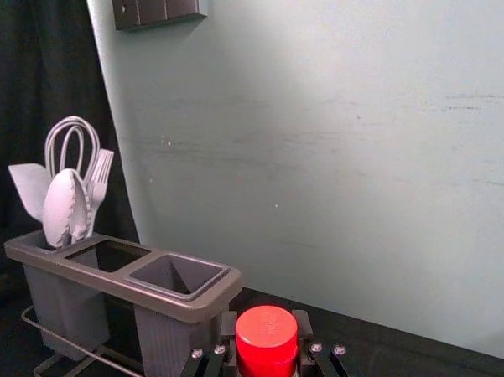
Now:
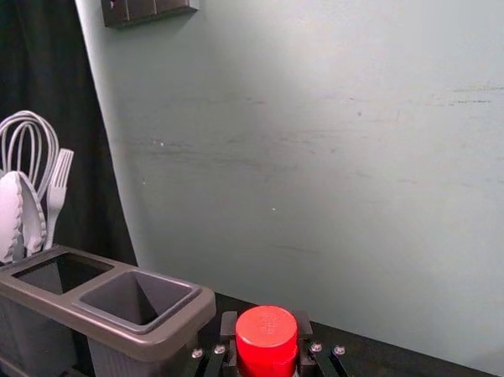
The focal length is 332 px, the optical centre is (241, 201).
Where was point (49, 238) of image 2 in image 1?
[90, 227]
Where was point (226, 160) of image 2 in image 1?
[232, 159]
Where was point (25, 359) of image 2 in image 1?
[69, 332]
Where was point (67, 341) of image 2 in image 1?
[102, 318]
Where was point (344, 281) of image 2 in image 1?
[342, 274]
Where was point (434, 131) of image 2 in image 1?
[427, 135]
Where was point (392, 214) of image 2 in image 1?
[388, 211]
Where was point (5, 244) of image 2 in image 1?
[58, 231]
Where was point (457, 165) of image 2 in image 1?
[448, 166]
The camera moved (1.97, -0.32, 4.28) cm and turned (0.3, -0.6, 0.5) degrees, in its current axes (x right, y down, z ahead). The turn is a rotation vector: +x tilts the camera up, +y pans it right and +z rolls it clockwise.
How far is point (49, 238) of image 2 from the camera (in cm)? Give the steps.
In image 1: (90, 227)
Lens distortion: small
With the camera's turn undone = (90, 227) rotated by (-0.3, 0.6, -0.5) degrees = (94, 230)
Parallax in x = 94 − 49 = 45 px
Pixels from centre = 94 − 241 = -147 px
Depth = (focal length × move right − pixels from centre × move ahead) ÷ parallax = (332 × 1.97 − (-147) × 4.28) ÷ 45 = (654.04 − (-629.16)) ÷ 45 = 1283.2 ÷ 45 = 28.5 cm
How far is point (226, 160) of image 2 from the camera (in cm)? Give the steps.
In image 1: (232, 159)
Lens distortion: small
With the camera's turn undone = (232, 159) rotated by (-0.3, 0.6, -0.5) degrees = (235, 161)
Parallax in x = 235 − 226 = 9 px, too small to triangulate
Estimated depth ≈ 79.1 cm
